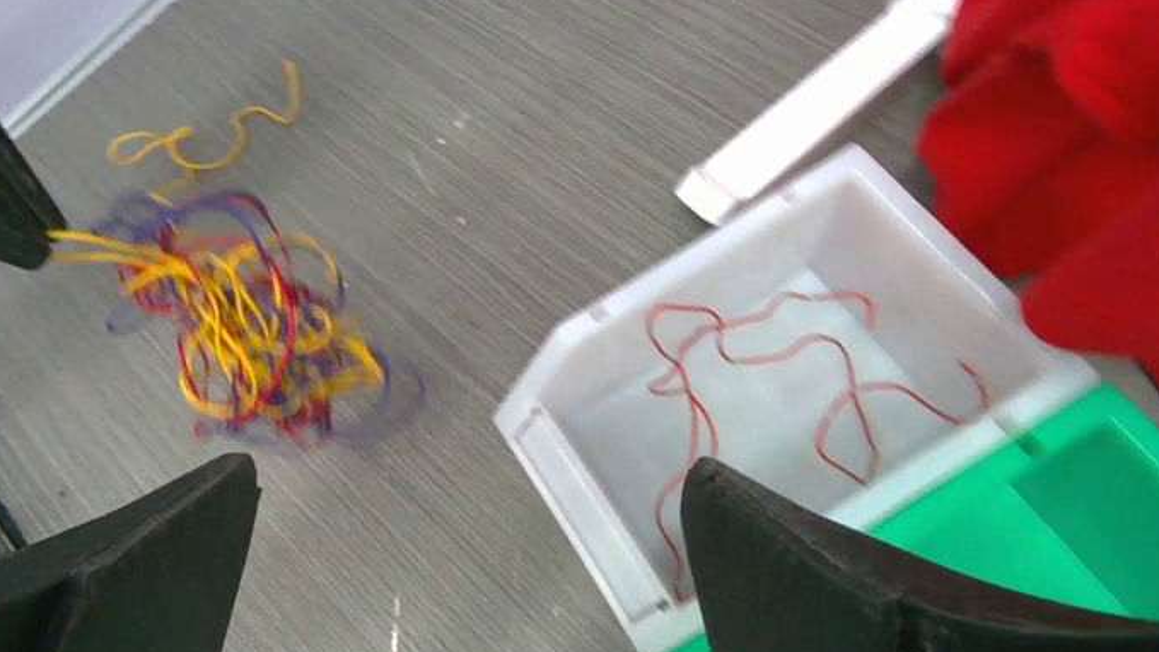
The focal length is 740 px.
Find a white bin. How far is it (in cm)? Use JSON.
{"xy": [835, 236], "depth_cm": 31.5}
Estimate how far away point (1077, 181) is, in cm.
23.3
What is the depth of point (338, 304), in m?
0.403
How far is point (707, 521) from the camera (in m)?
0.133
